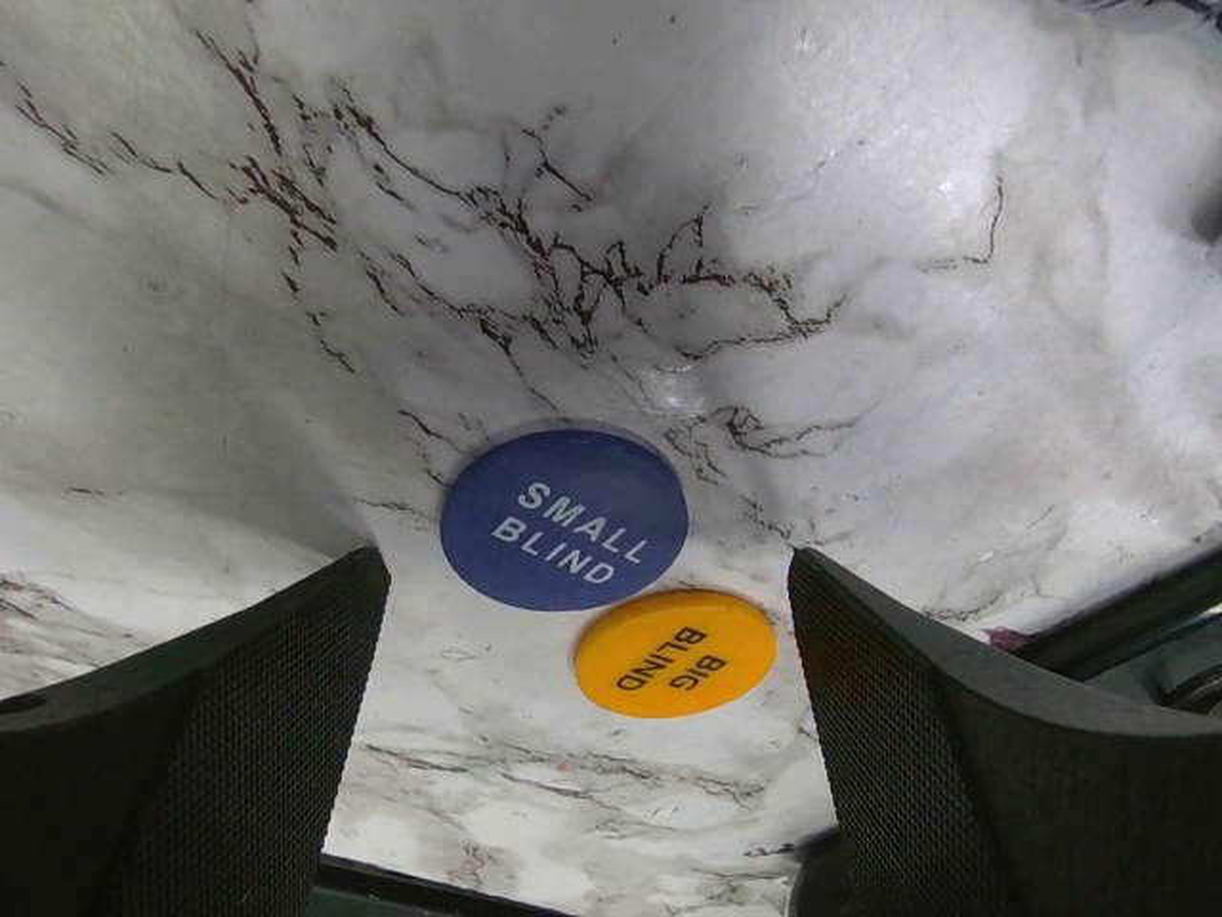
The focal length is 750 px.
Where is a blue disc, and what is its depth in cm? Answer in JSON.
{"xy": [564, 518], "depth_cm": 14.3}
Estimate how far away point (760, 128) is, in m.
0.100
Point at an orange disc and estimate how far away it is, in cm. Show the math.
Location: (674, 652)
Edge pixels: (575, 653), (776, 653)
Apparent size = 776 - 575 = 201 px
Physical size ≈ 4.9 cm
Distance = focal length × physical size / apparent size = 750 × 4.9 / 201 = 18.3 cm
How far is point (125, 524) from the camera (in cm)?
13.7
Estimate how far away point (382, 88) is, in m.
0.092
